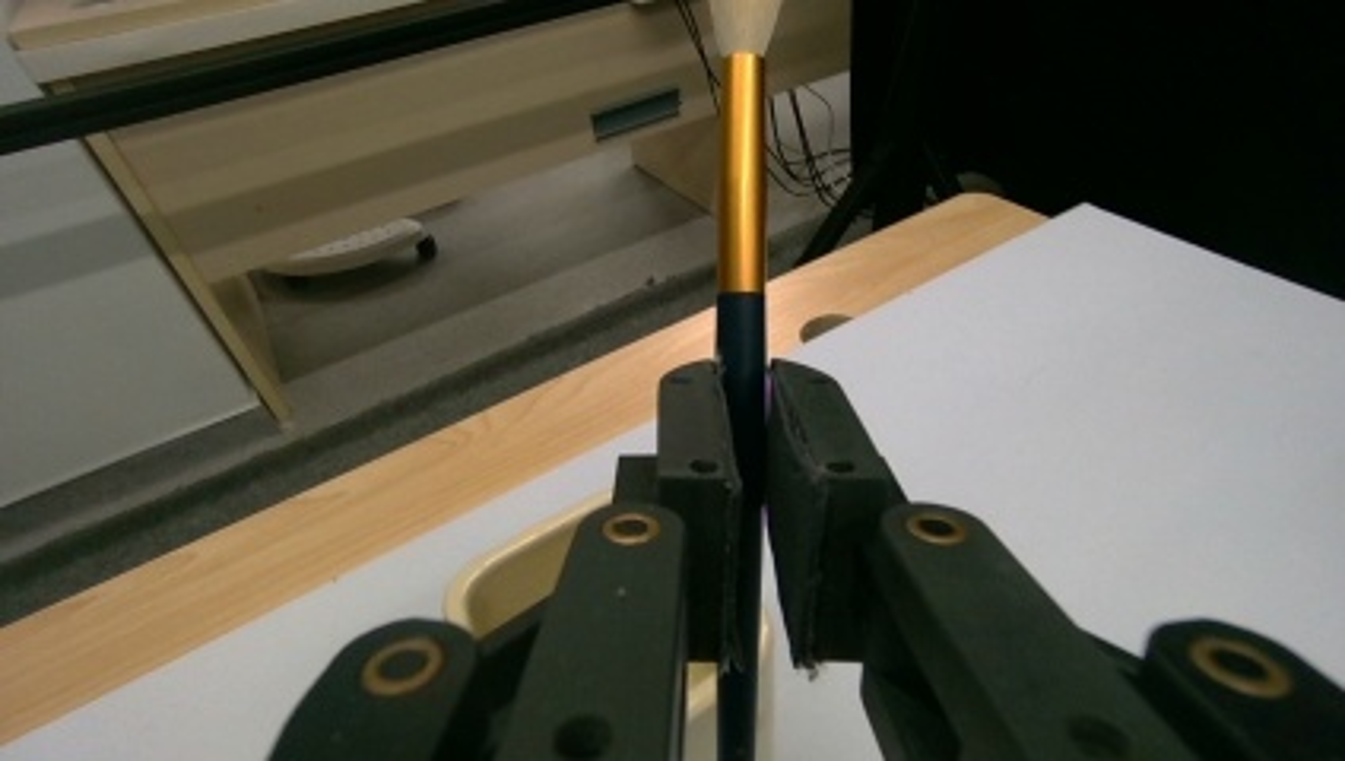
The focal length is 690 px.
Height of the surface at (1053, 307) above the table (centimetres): 0.0
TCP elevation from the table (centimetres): 20.8
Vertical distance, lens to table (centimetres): 28.9
